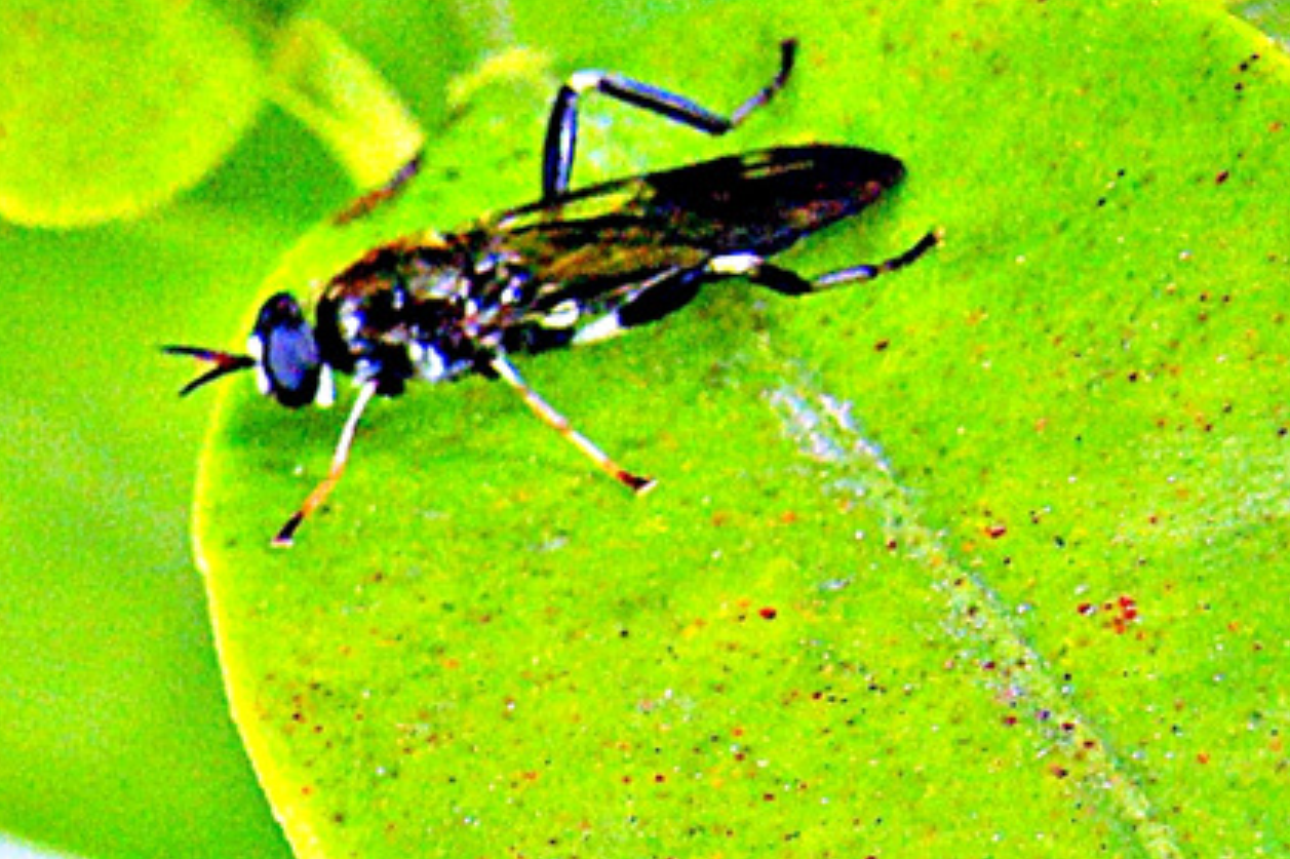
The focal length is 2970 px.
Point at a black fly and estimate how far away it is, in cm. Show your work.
Position in the image: (564, 269)
Edge pixels: (189, 392), (891, 158)
Apparent size = sqrt((891 - 189)**2 + (392 - 158)**2) = 740 px
Real size ~ 1.5 cm
Depth = focal length * real size / apparent size = 2970 * 1.5 / 740 = 6.0 cm
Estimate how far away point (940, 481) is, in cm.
5.1
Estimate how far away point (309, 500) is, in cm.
5.3
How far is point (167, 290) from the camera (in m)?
0.07
